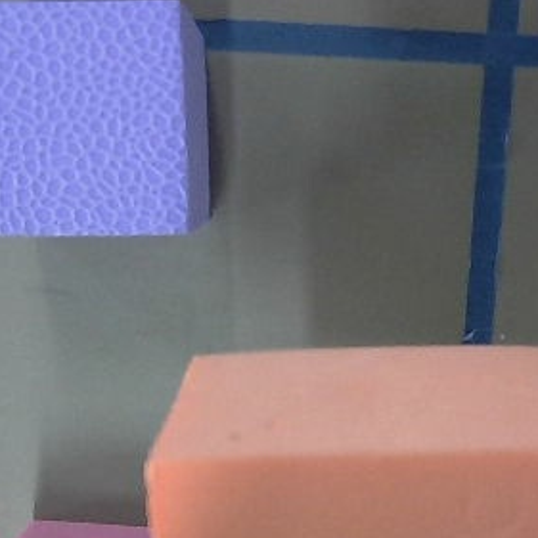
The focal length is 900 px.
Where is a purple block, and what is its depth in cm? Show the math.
Pixel: (79, 94)
Opposite edges: (77, 3), (80, 234)
Size in pixels = sqrt((80 - 77)^2 + (234 - 3)^2) = 231 px
Actual size ≈ 5.8 cm
Distance = focal length * actual size / size in pixels = 900 * 5.8 / 231 = 22.6 cm
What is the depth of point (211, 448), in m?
0.11
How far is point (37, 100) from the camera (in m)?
0.23
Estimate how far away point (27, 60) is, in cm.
22.5
